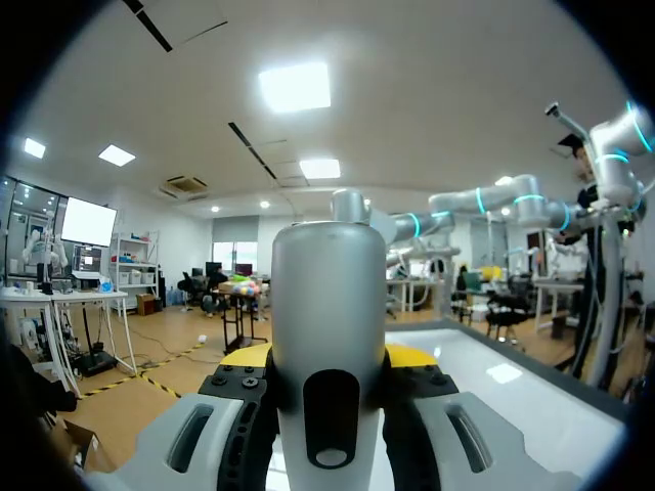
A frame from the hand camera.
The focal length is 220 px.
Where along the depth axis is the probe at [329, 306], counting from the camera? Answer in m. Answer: Roughly 0.07 meters.
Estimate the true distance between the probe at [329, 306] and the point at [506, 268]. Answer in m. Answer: Roughly 5.55 meters.
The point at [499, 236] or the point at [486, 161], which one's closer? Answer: The point at [486, 161].
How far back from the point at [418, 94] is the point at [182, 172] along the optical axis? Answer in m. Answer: Roughly 1.26 meters.
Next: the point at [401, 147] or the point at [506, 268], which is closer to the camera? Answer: The point at [401, 147].
